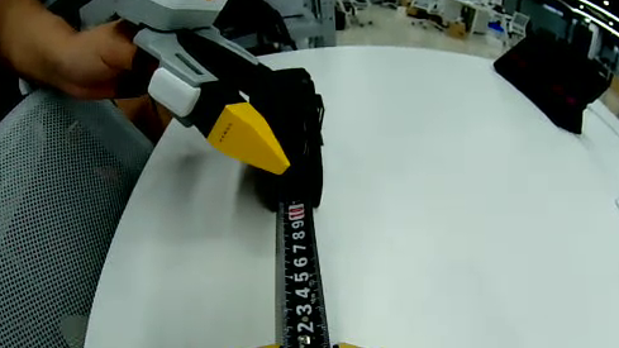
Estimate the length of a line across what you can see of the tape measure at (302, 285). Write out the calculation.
Real size ≈ 2.3 cm
Edge pixels: (277, 289), (321, 283)
Apparent size = √((321 − 277)² + (289 − 283)²) = 44 px
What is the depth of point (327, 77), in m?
0.342
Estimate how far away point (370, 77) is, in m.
0.336
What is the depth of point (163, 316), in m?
0.148
